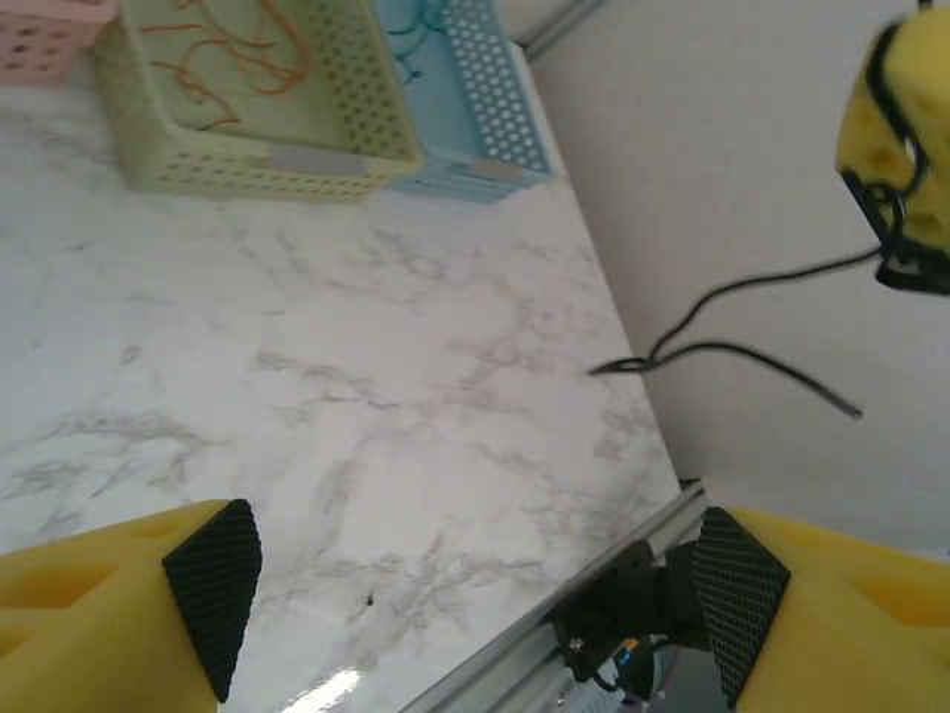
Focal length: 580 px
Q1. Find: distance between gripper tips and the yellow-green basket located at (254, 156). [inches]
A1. 13.1

